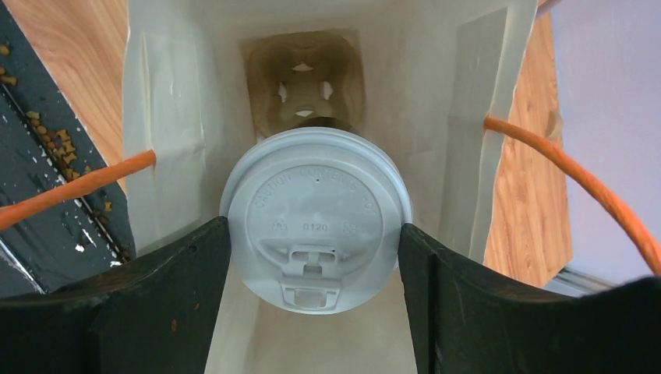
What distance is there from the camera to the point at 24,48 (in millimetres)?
275

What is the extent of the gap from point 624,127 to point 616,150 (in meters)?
0.047

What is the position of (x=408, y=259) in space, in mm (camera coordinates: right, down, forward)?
(30, 28, 124)

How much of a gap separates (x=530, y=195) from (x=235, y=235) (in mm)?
656

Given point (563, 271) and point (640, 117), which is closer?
point (640, 117)

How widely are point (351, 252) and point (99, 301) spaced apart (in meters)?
0.100

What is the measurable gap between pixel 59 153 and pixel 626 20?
2.478 ft

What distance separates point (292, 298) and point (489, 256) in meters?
0.561

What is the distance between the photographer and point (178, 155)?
141 mm

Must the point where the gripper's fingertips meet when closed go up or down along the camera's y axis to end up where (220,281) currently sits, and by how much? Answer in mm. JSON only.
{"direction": "down", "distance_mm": 20}

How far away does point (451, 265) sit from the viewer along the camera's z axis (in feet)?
0.297

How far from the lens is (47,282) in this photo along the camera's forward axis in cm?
29.9

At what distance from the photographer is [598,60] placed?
55.2 centimetres

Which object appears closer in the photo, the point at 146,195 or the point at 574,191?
the point at 146,195

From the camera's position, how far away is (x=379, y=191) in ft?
0.446

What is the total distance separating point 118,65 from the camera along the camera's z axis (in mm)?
298

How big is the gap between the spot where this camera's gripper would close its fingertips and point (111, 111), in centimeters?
25.7

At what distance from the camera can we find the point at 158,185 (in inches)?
5.06

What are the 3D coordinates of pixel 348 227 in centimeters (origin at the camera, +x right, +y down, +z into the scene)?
(0.9, 1.8, 14.3)

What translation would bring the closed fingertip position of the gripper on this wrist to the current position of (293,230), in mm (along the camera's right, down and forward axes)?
(-9, 1, -5)

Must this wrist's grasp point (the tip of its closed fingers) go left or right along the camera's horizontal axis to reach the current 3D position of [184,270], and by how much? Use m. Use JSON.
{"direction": "left", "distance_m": 0.037}

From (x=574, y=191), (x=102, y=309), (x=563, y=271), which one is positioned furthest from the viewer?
(x=563, y=271)

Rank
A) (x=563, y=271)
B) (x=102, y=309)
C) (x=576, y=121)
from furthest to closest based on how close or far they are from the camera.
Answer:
(x=563, y=271)
(x=576, y=121)
(x=102, y=309)

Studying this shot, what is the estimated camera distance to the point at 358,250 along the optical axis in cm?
14.7

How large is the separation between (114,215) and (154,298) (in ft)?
0.973

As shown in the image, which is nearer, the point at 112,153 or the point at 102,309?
the point at 102,309

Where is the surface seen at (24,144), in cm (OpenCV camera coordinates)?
(-25.3, -3.4, 27.6)
